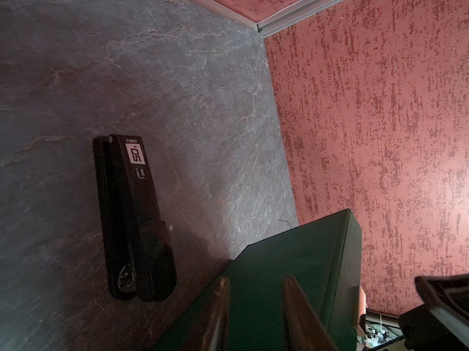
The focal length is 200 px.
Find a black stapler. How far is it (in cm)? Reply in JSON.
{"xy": [139, 254], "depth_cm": 17.0}
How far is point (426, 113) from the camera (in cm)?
50.3
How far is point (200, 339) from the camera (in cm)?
6.1
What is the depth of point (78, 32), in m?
0.183
